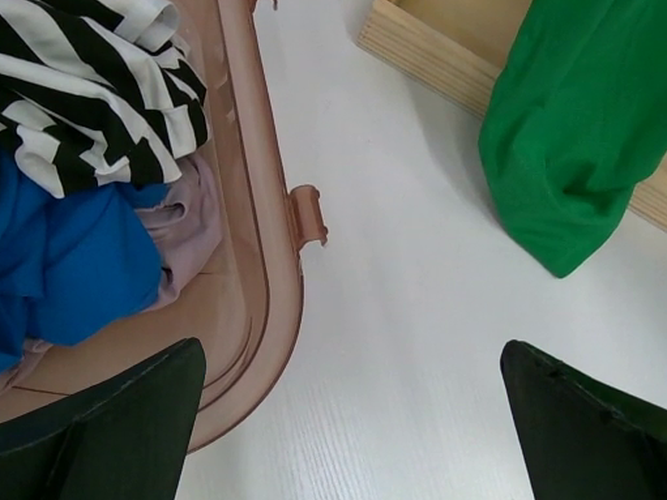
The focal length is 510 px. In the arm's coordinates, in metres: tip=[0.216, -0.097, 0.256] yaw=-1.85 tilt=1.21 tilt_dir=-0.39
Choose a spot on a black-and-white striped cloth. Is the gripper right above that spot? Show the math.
Black-and-white striped cloth: pixel (67, 71)
Going straight down, the gripper lands at: (260, 414)
Offset right in the image ≈ -0.127 m
Offset up in the image ≈ 0.158 m
Image right, in the arm's axes = (cos(yaw), sin(yaw)) = (cos(-1.85), sin(-1.85)) = (-0.276, -0.961)
Image up, in the arm's axes = (-sin(yaw), cos(yaw)) = (0.961, -0.276)
Move = offset right · image right + offset up · image up = -0.127 · (-0.276, -0.961) + 0.158 · (0.961, -0.276) = (0.187, 0.078) m
Target = tip + move = (0.216, -0.097) + (0.187, 0.078) = (0.403, -0.019) m
Distance to move = √(0.187² + 0.078²) = 0.203 m
Lined up (within 0.02 m)? 0.203 ≥ 0.02, so no
